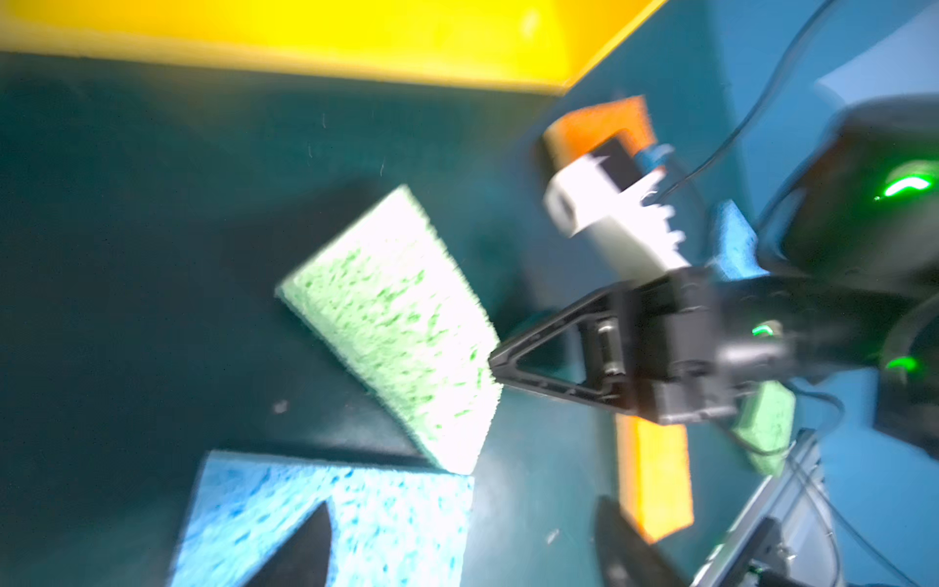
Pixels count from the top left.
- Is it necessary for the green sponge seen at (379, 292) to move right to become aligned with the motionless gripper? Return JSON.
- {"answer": true}
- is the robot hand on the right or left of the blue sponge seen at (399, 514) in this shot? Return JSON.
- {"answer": "right"}
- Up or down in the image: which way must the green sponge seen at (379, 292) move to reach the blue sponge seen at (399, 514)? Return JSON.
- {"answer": "down"}
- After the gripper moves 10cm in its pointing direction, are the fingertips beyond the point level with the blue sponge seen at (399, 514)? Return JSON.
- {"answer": true}
